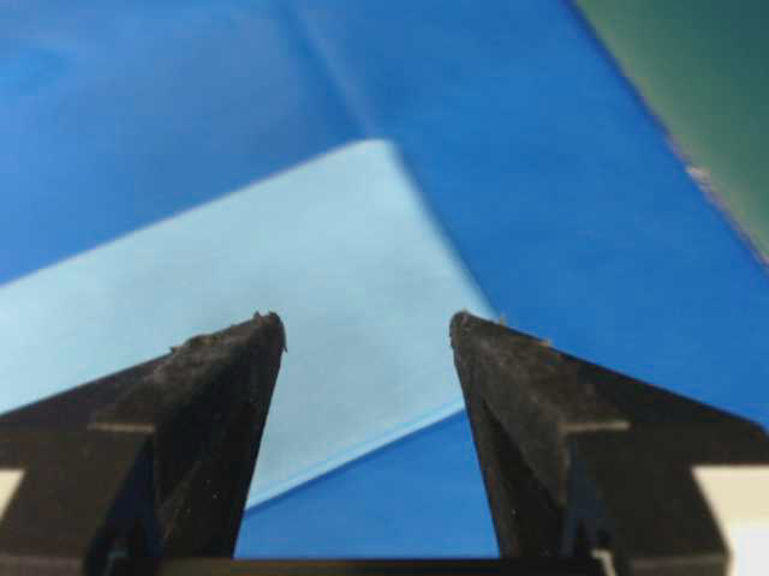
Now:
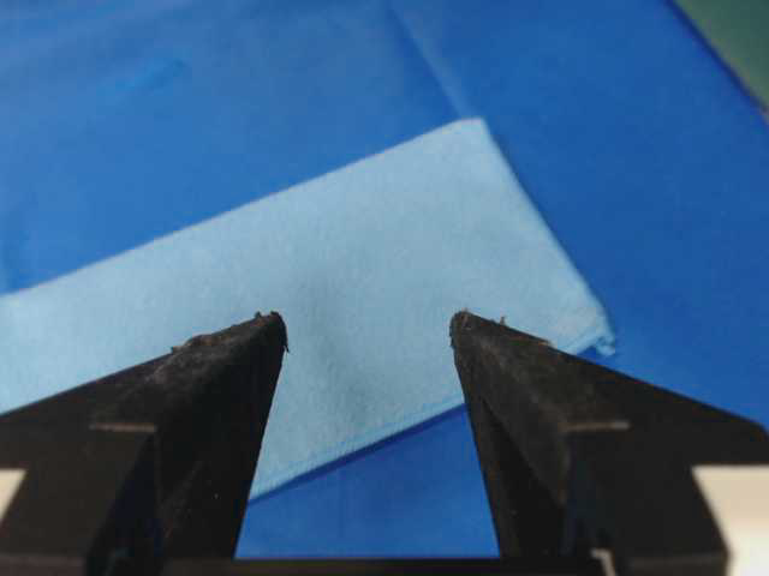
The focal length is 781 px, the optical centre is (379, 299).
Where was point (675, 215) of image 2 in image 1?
[582, 247]
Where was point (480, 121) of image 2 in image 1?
[385, 141]
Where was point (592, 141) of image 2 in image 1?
[500, 164]
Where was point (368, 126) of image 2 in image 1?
[267, 144]
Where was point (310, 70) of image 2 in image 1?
[204, 77]
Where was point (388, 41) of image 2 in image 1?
[288, 46]
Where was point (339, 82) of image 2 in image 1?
[235, 92]
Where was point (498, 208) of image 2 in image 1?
[404, 239]
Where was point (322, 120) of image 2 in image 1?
[218, 137]
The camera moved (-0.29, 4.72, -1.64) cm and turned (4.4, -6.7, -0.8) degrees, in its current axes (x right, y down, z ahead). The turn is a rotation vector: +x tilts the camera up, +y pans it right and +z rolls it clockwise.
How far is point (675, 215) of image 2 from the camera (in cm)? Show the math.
Same point in image 1: (582, 247)
Lens distortion: small
Without the rotation = (582, 247) rotated by (-4.4, 6.7, 0.8) degrees = (683, 310)
Shift in y = 310 − 215 = 95 px
Pixels from centre = 310 − 299 = 11 px
Depth = (focal length × move down − pixels from centre × move ahead) ÷ shift = (781 × 4.72 − 11 × (-1.64)) ÷ 95 = (3686.32 − (-18.04)) ÷ 95 = 3704.36 ÷ 95 = 39.0 cm
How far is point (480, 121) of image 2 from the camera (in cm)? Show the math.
Same point in image 1: (385, 141)
Lens distortion: small
Without the rotation = (385, 141) rotated by (-4.4, 6.7, 0.8) degrees = (478, 202)
Shift in y = 202 − 121 = 81 px
Pixels from centre = 202 − 299 = -97 px
Depth = (focal length × move down − pixels from centre × move ahead) ÷ shift = (781 × 4.72 − (-97) × (-1.64)) ÷ 81 = (3686.32 − 159.08) ÷ 81 = 3527.24 ÷ 81 = 43.5 cm
